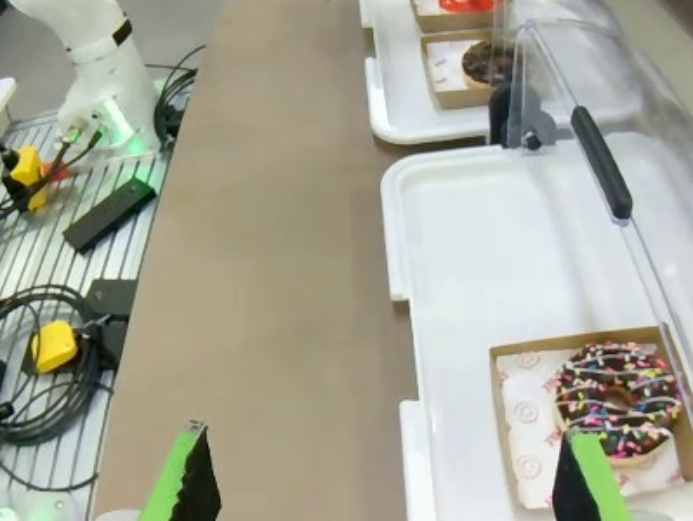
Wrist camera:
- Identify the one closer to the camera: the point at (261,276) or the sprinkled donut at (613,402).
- the sprinkled donut at (613,402)
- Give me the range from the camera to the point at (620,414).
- 39.9 cm
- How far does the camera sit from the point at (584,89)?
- 40.7 cm
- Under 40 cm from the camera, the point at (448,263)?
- no
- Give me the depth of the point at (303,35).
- 89.9 cm
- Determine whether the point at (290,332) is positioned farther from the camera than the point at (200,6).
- no
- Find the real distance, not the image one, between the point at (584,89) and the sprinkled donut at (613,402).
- 21.9 cm
